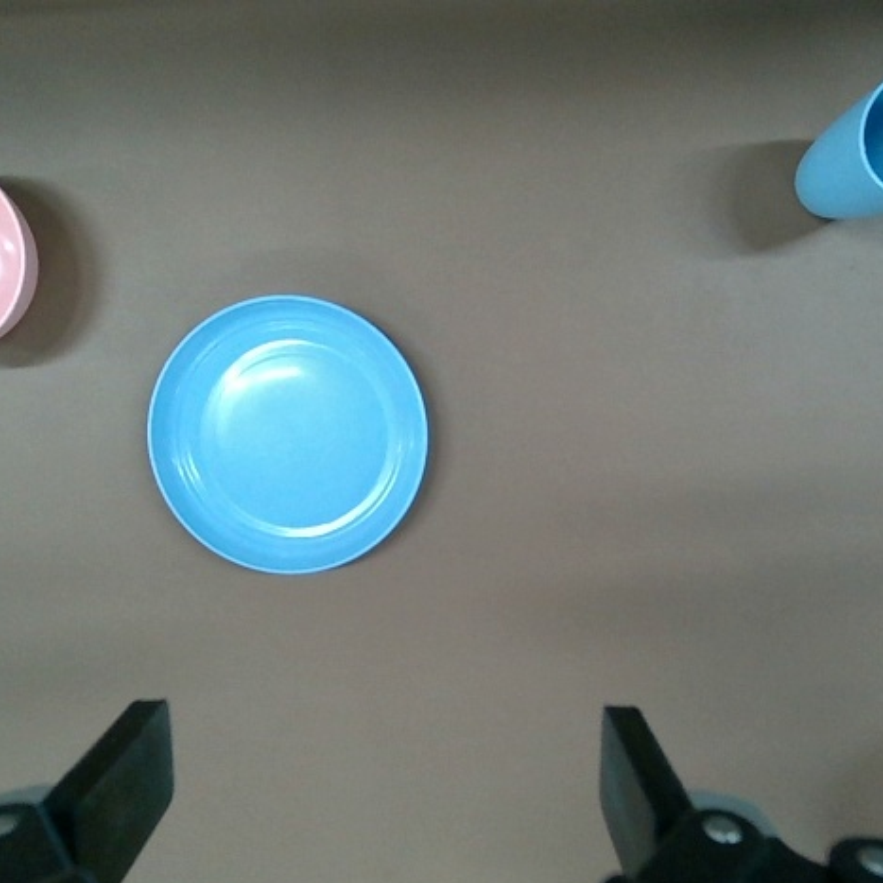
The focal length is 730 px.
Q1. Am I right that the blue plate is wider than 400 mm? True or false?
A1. false

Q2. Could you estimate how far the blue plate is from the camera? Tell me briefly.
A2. Somewhere near 540 mm.

